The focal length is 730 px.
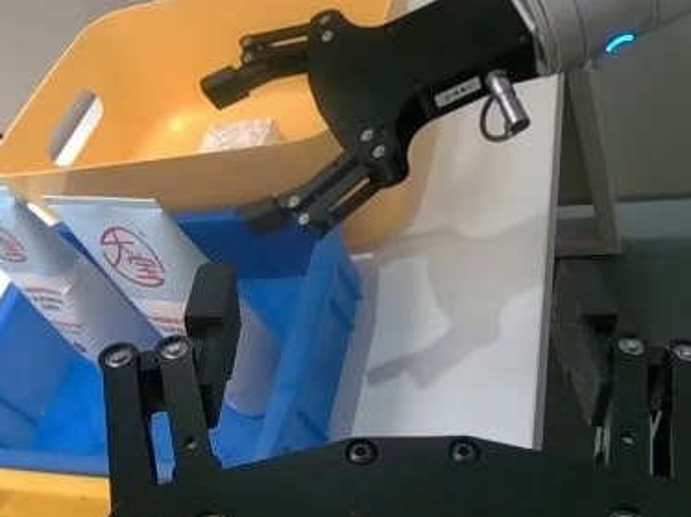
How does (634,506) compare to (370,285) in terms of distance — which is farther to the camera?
(370,285)

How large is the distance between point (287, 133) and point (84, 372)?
24.1 centimetres

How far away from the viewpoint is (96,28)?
55.6 centimetres

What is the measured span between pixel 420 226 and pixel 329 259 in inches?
4.25

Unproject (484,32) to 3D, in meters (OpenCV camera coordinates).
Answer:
(0.058, -0.095, 0.296)

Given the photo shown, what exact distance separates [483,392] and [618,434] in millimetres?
297

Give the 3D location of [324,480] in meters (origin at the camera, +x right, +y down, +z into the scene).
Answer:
(-0.003, 0.034, 0.114)

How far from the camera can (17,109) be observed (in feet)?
2.206

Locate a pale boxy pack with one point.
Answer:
[241, 137]

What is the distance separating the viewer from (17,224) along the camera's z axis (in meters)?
0.398

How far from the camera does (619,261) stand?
4.102 feet

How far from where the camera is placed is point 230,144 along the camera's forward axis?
59.7 cm

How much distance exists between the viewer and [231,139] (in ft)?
1.953

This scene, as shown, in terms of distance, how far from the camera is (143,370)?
5.93 inches

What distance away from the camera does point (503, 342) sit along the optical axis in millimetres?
441

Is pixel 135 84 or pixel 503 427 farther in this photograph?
pixel 135 84

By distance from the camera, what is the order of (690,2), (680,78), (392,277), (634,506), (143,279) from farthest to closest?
(680,78) → (392,277) → (143,279) → (690,2) → (634,506)

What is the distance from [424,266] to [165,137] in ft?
0.904
